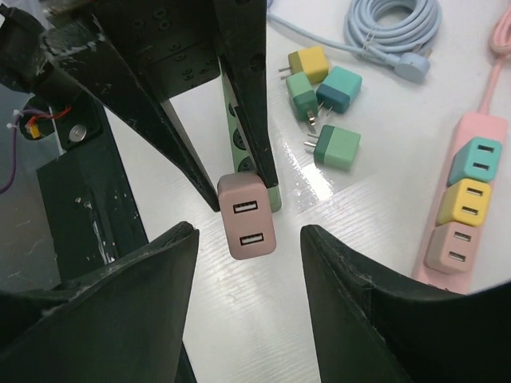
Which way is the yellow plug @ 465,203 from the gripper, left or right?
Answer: right
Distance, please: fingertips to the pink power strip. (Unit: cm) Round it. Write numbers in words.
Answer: thirty-one centimetres
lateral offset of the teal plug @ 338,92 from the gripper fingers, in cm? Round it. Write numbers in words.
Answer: right by ten centimetres
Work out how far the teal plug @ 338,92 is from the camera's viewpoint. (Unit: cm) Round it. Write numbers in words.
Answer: thirty-eight centimetres
